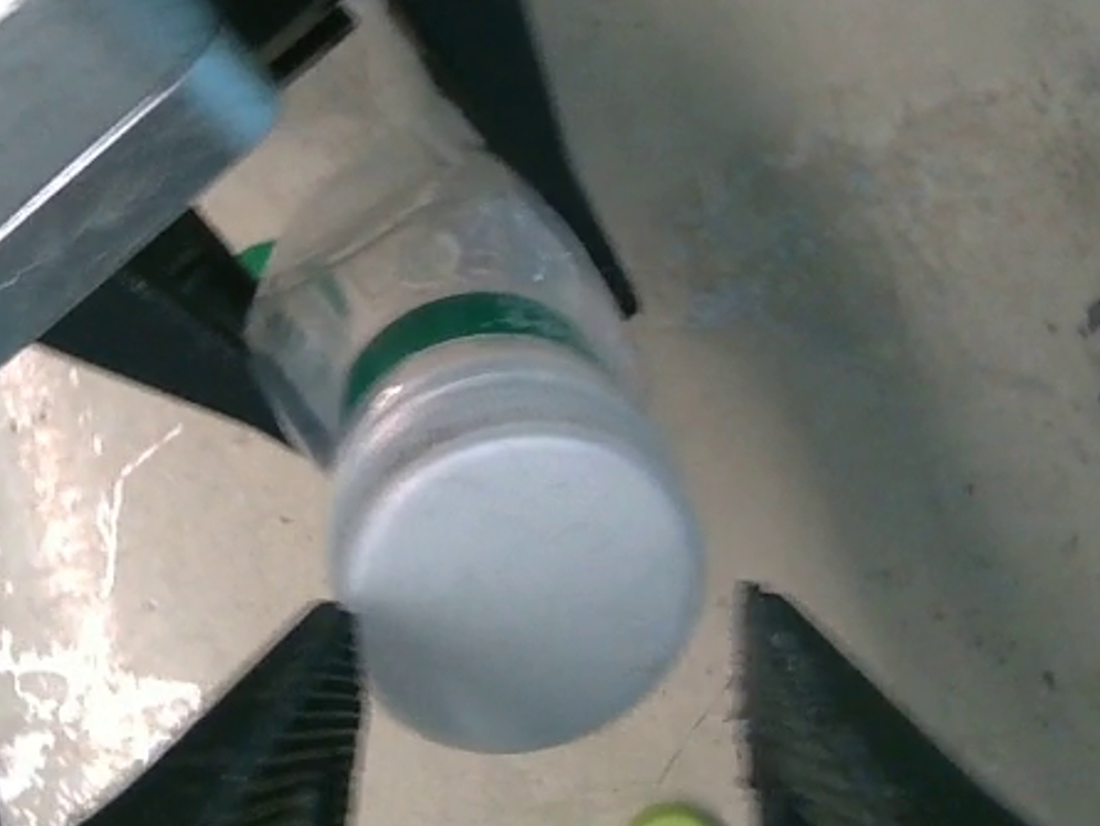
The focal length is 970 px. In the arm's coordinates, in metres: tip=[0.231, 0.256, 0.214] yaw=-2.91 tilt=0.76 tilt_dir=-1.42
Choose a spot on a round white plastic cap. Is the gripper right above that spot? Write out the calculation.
Round white plastic cap: pixel (522, 584)
Going straight down, the gripper lands at: (548, 647)
Gap right in the image ≈ -0.003 m
Gap up in the image ≈ 0.006 m
Image right, in the arm's axes = (cos(yaw), sin(yaw)) = (cos(-2.91), sin(-2.91)) = (-0.973, -0.230)
Image up, in the arm's axes = (-sin(yaw), cos(yaw)) = (0.230, -0.973)
Move = gap right * image right + gap up * image up = -0.003 * (-0.973, -0.230) + 0.006 * (0.230, -0.973) = (0.004, -0.005) m
Goal = tip + move = (0.231, 0.256) + (0.004, -0.005) = (0.235, 0.251) m
Distance to move = sqrt(0.004^2 + (-0.005)^2) = 0.006 m
Lined up (within 0.02 m)? 0.006 < 0.02, so yes
